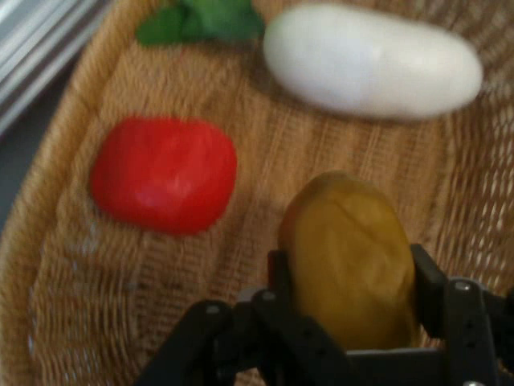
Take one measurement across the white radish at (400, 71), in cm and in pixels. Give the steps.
True size: about 13.0 cm
Opposite edges: (263, 41), (480, 89)
Size in the image = sqrt((480 - 263)^2 + (89 - 41)^2) = 222 px
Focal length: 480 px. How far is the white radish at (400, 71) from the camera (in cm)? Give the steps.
Depth = focal length * true size / size in the image = 480 * 13.0 / 222 = 28.1 cm
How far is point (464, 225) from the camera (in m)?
0.291
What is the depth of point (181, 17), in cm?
29.8
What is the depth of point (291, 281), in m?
0.165
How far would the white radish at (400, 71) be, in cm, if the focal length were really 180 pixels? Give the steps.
Depth = focal length * true size / size in the image = 180 * 13.0 / 222 = 10.5 cm
